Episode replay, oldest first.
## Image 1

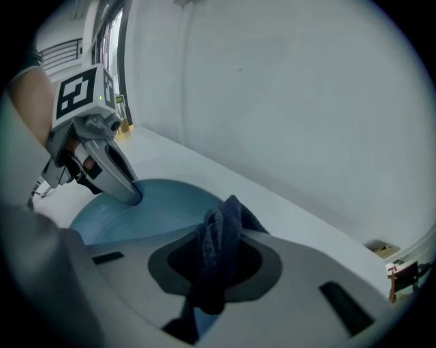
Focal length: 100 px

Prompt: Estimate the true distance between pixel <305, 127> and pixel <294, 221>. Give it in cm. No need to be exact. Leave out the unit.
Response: 19

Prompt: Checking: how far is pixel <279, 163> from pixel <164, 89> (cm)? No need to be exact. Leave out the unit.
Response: 44

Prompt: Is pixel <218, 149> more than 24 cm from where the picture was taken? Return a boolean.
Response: True

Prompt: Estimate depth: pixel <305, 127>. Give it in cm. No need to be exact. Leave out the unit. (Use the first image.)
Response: 17

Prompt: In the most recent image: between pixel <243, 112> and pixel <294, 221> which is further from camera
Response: pixel <243, 112>

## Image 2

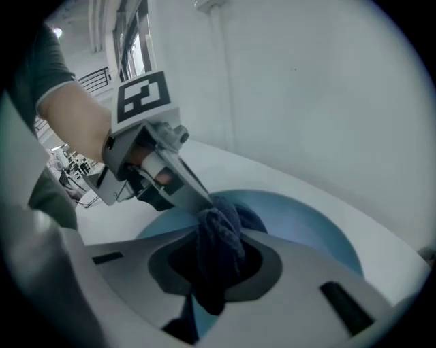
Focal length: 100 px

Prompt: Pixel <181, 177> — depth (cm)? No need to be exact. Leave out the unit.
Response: 9

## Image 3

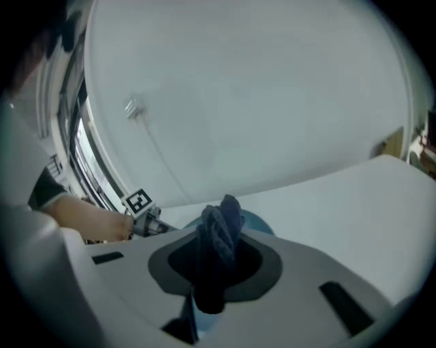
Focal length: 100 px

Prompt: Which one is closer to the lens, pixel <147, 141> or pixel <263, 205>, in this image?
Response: pixel <263, 205>

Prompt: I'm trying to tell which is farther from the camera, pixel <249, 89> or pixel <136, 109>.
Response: pixel <136, 109>

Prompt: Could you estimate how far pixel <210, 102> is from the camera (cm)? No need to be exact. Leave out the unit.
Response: 30

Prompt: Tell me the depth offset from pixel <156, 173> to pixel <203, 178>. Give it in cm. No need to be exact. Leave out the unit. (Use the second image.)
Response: 15

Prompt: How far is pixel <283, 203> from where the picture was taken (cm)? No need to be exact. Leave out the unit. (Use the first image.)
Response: 19

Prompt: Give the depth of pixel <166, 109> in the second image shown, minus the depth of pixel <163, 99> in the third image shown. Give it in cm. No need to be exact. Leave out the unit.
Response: -24

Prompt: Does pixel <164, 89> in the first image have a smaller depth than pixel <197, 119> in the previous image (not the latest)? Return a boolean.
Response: True

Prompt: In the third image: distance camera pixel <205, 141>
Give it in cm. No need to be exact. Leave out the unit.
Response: 36

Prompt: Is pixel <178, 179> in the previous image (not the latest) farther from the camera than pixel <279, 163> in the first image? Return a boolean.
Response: False

